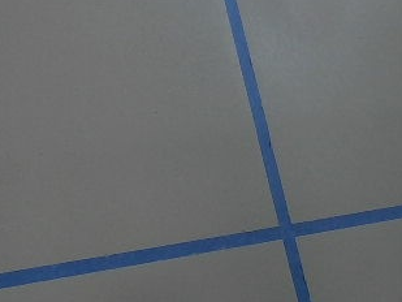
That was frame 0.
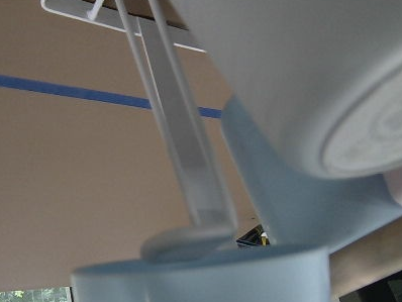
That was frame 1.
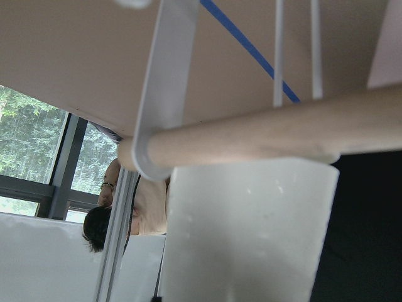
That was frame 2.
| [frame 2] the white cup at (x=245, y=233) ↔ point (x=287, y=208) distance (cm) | 1.7 |
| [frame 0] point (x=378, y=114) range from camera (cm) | 49.3 |
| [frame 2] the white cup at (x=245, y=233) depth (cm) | 10.2 |
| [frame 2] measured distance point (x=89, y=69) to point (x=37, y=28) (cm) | 8.3 |
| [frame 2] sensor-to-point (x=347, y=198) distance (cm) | 43.2 |
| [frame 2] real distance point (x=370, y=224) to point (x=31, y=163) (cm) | 192.6 |
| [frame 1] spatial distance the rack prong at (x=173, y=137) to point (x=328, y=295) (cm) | 8.5 |
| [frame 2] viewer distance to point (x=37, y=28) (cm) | 32.1 |
